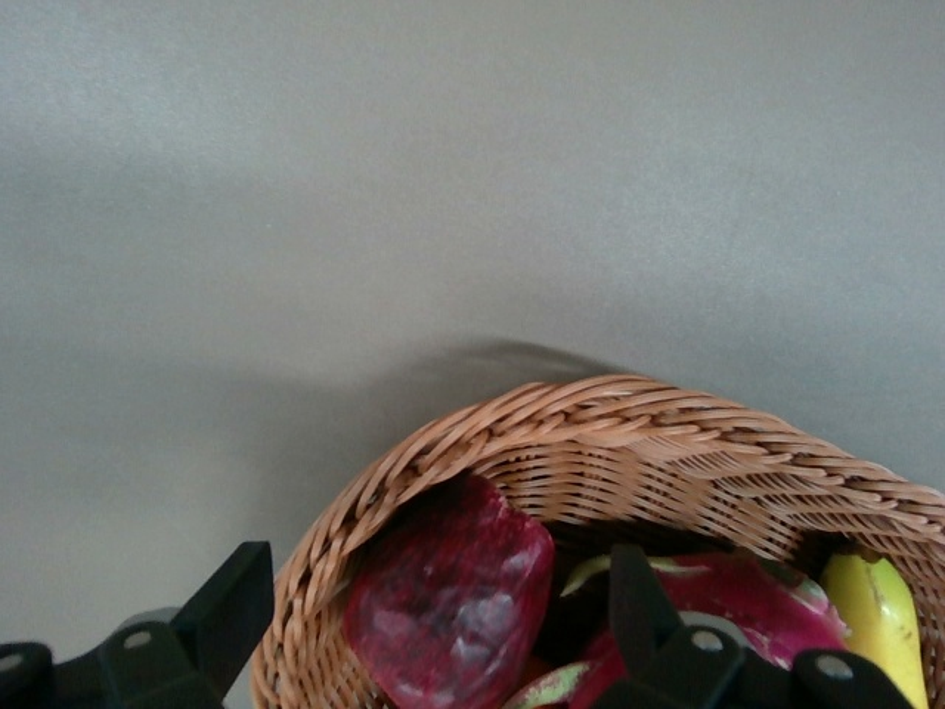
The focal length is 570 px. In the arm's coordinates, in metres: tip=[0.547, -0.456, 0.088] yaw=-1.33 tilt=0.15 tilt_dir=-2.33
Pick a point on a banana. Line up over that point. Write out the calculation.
Banana: at (871, 597)
Spot straight below the gripper: (438, 512)
Error right in the image: about 0.171 m
Error up in the image: about -0.047 m
Image right, in the arm's axes = (cos(yaw), sin(yaw)) = (cos(-1.33), sin(-1.33)) = (0.238, -0.971)
Image up, in the arm's axes = (-sin(yaw), cos(yaw)) = (0.971, 0.238)
Move = error right * image right + error up * image up = 0.171 * (0.238, -0.971) + (-0.047) * (0.971, 0.238) = (-0.005, -0.177) m
New position = tip + move = (0.547, -0.456) + (-0.005, -0.177) = (0.542, -0.633) m
Distance to move = sqrt((-0.005)^2 + (-0.177)^2) = 0.177 m
Lined up before the move (within 0.02 m)? 0.177 >= 0.02, so no
